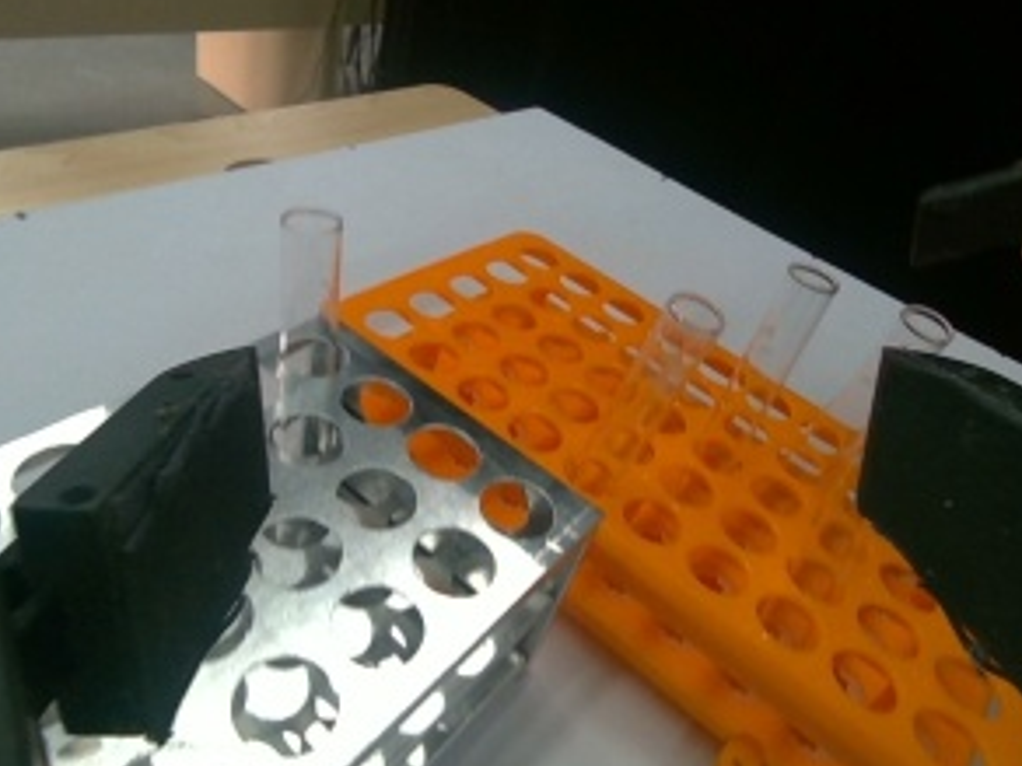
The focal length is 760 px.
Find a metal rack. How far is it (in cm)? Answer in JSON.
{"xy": [446, 550], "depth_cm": 17.0}
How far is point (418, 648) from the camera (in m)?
0.15
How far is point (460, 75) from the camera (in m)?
1.44
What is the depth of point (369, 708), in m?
0.14
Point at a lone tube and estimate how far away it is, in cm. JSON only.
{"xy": [309, 288], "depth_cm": 19.1}
